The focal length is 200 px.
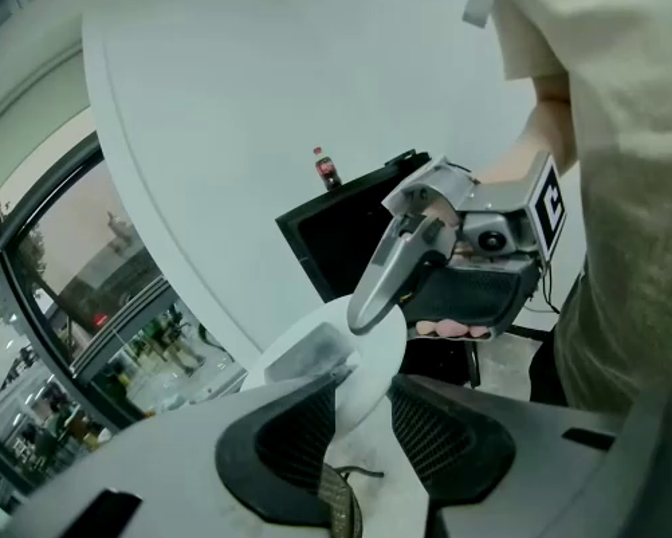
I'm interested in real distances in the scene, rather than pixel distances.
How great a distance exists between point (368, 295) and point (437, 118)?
81.5 centimetres

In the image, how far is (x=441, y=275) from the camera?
15.5 centimetres

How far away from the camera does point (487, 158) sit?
1.766 feet

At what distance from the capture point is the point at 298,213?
1.415 feet

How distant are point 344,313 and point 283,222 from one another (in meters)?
0.314

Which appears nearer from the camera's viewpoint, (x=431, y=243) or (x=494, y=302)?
(x=494, y=302)

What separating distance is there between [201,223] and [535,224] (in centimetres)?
79.9

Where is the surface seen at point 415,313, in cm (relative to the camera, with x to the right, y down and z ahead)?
(6.3, 3.5, 15.1)

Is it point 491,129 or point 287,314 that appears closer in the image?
point 491,129

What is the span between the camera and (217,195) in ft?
2.117

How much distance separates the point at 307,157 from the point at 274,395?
0.877 metres

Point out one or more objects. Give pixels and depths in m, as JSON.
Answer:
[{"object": "cola bottle", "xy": [321, 168], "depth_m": 0.642}, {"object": "black cabinet", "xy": [349, 228], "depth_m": 0.493}, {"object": "plate", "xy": [366, 380], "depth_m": 0.106}]

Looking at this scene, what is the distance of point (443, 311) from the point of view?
0.136m

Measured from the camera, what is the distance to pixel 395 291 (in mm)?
140

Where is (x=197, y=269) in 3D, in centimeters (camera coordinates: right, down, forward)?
(-47.1, -0.4, 63.3)

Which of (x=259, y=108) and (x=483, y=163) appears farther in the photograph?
(x=259, y=108)

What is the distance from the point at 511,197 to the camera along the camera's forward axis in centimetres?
9.2

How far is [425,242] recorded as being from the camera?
0.143 m
